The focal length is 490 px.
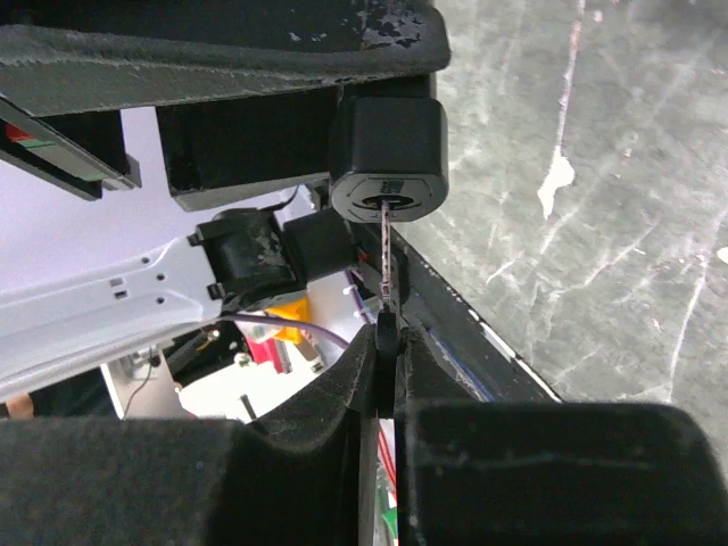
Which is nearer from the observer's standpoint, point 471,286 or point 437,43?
point 437,43

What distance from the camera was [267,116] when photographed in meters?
0.154

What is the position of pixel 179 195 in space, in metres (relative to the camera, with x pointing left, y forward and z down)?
(0.056, 0.156, -0.024)

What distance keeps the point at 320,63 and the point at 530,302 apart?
0.693ft

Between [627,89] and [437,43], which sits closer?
[437,43]

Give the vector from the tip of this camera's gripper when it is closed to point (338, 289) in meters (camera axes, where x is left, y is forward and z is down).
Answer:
(0.041, 0.507, 0.004)

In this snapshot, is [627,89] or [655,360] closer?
[627,89]

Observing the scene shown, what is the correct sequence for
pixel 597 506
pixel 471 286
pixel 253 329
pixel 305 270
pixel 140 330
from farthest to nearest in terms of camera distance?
1. pixel 253 329
2. pixel 305 270
3. pixel 140 330
4. pixel 471 286
5. pixel 597 506

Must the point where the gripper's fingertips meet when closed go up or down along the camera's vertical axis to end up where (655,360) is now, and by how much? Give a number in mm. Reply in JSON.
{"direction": "down", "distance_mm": 19}

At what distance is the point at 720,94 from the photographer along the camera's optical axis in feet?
0.459

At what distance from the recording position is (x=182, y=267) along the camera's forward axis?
40.5cm

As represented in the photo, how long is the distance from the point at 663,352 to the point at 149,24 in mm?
208

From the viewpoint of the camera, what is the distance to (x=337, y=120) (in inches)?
4.30

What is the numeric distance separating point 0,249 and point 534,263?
65.0 centimetres

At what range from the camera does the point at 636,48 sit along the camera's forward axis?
16.1cm

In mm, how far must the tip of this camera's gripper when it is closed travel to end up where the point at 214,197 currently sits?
72

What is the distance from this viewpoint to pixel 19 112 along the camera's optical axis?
0.094 metres

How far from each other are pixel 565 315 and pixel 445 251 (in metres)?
0.117

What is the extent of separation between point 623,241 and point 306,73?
15.7 cm

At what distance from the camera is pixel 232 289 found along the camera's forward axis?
0.412m

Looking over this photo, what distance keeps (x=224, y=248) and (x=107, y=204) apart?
33.1 centimetres

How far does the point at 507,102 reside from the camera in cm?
23.1

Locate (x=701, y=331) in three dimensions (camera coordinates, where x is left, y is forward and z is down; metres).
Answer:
(-0.127, 0.173, 0.022)

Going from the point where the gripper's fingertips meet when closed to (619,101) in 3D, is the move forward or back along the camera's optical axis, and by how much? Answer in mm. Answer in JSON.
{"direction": "forward", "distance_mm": 25}

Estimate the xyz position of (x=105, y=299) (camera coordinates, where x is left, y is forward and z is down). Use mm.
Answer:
(188, 380, 19)

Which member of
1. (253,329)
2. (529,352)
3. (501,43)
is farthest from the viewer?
(253,329)

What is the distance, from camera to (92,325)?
0.376m
